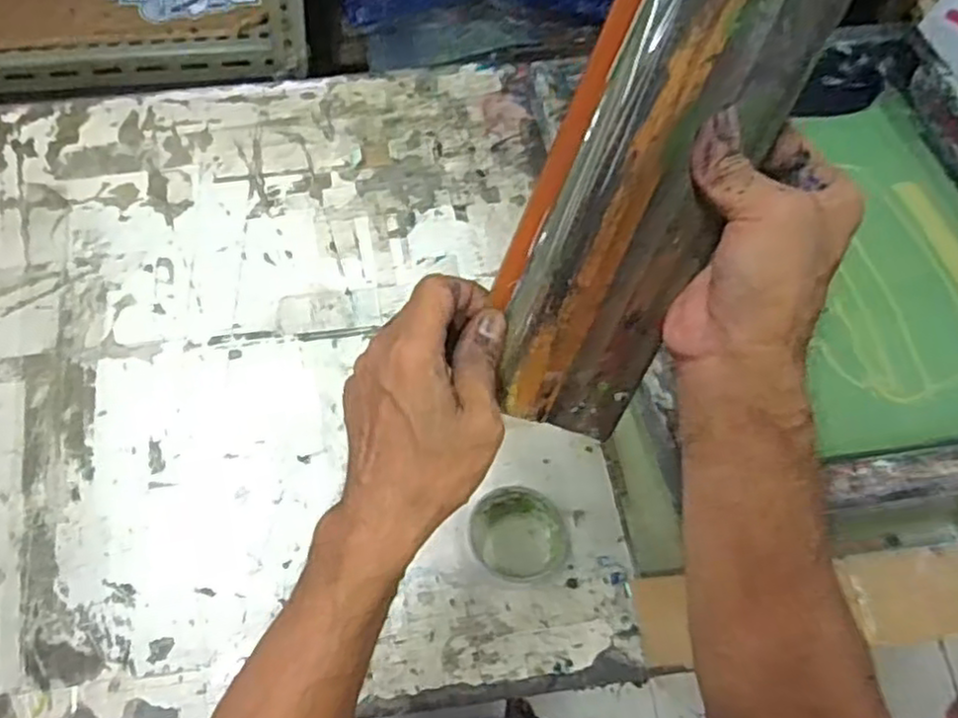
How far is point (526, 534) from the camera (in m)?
0.619
